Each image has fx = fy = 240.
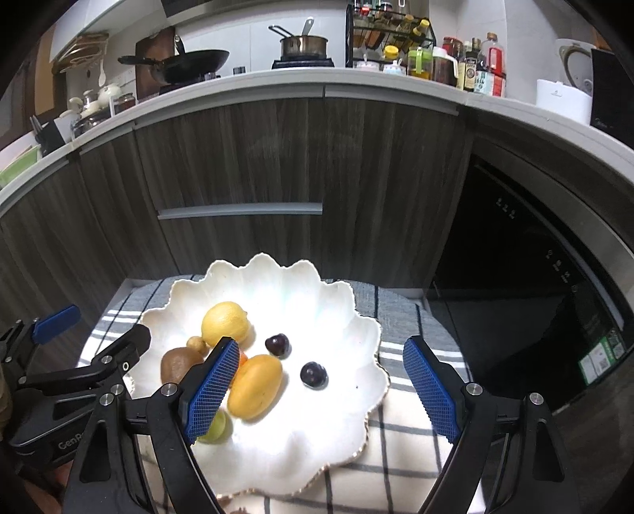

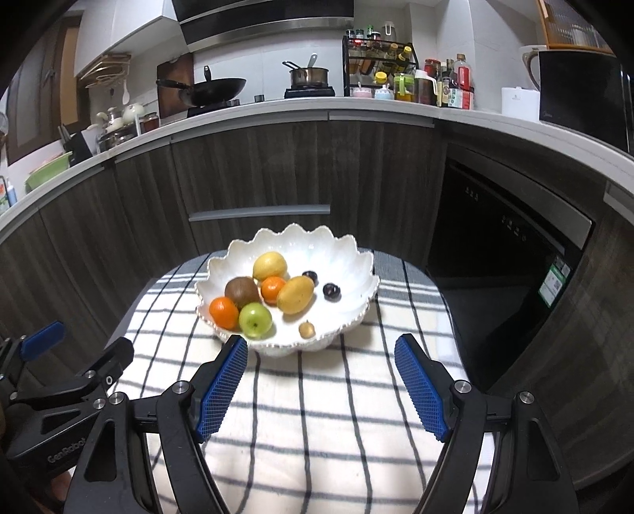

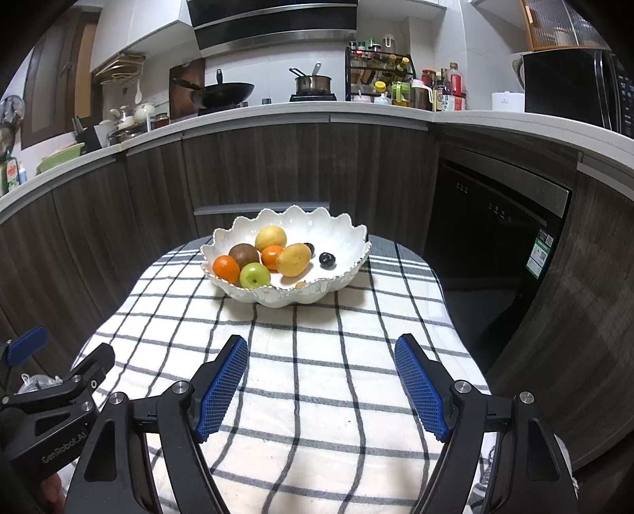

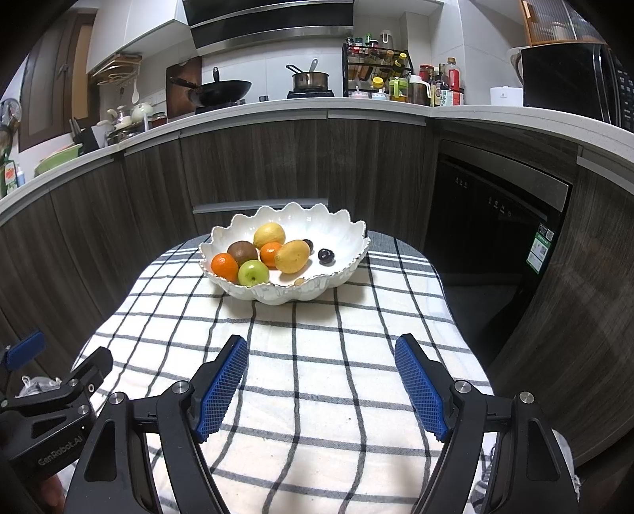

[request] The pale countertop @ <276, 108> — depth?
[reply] 68.7 centimetres, roughly.
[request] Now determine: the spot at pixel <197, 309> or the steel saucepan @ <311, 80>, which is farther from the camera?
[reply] The steel saucepan @ <311, 80> is farther.
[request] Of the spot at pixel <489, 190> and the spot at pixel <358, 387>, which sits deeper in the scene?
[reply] The spot at pixel <489, 190> is further.
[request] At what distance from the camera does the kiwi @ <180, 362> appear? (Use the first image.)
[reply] It's 21.4 centimetres away.
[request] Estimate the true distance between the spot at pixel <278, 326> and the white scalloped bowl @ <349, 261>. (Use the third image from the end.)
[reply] ~16.5 centimetres
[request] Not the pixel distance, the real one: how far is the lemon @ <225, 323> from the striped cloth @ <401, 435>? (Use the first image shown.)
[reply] Looks like 23.1 centimetres.
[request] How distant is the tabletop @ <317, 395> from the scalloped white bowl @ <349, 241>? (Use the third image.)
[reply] 28.6 centimetres or so.
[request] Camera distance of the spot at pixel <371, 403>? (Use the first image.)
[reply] The depth is 19.0 centimetres.
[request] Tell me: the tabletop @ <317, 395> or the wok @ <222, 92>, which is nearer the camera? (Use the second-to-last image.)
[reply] The tabletop, I think.
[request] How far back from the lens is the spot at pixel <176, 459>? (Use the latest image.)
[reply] I'd estimate 4.1 centimetres.
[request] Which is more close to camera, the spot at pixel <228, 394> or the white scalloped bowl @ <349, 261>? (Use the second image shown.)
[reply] The nearer one is the spot at pixel <228, 394>.
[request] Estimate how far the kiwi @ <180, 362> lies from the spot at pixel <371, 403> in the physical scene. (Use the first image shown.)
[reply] Roughly 19.4 centimetres in a straight line.
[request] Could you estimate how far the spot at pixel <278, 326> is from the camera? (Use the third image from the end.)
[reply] It's 35.8 centimetres away.
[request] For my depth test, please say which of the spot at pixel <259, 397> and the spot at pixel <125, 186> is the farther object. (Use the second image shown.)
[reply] The spot at pixel <125, 186>, by depth.
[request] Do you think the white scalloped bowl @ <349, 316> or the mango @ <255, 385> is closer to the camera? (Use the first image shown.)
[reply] It looks like the mango is nearer.
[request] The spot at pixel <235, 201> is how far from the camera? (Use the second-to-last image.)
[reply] The spot at pixel <235, 201> sits about 91.6 centimetres away.
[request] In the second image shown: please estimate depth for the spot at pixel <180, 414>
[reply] That's 5.9 centimetres.
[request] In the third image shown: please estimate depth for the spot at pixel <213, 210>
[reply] I'd say 93.4 centimetres.
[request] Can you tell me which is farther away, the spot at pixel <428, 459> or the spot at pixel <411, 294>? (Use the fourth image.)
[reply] the spot at pixel <411, 294>
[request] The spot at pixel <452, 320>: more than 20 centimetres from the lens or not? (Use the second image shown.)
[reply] Yes
